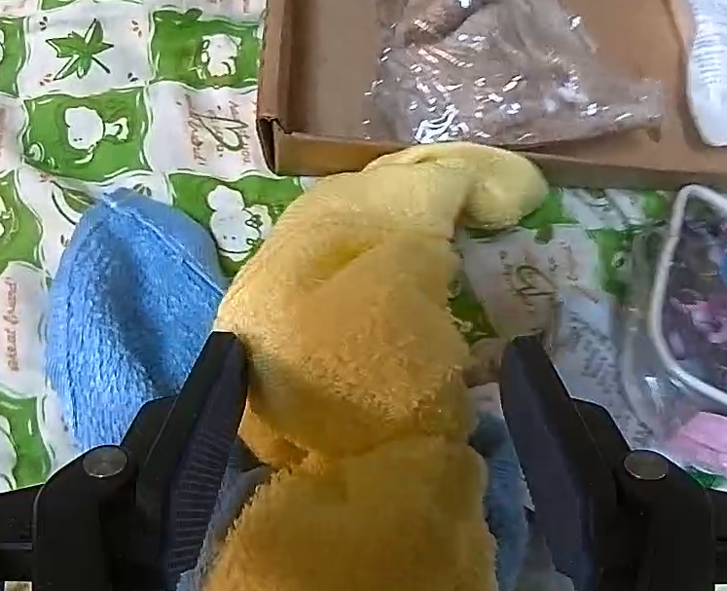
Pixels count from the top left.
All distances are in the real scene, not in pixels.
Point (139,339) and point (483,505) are 8.6 cm apart.
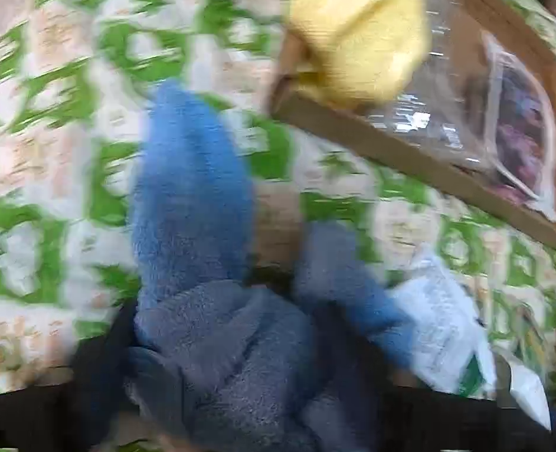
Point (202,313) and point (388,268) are 11.2 cm apart.
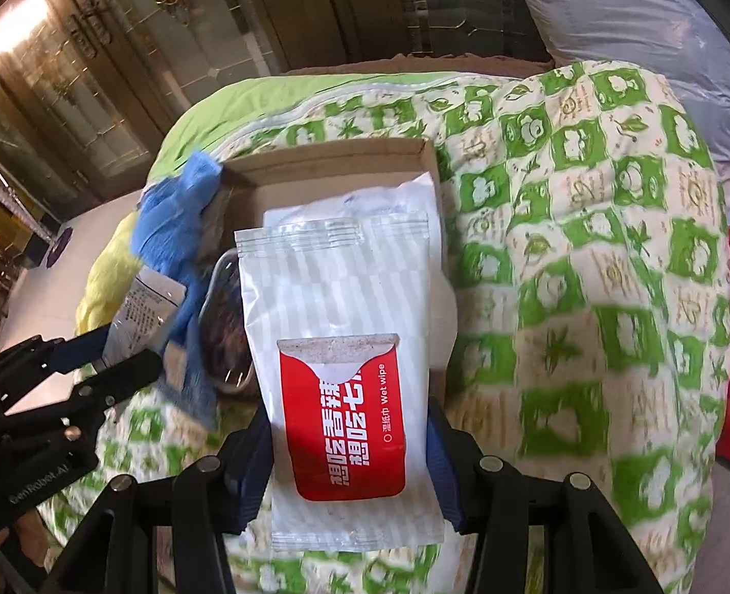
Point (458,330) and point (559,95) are 19.7 cm apart.
